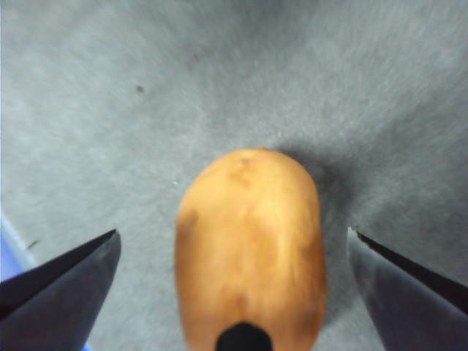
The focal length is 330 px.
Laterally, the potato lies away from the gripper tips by 4 millimeters right.
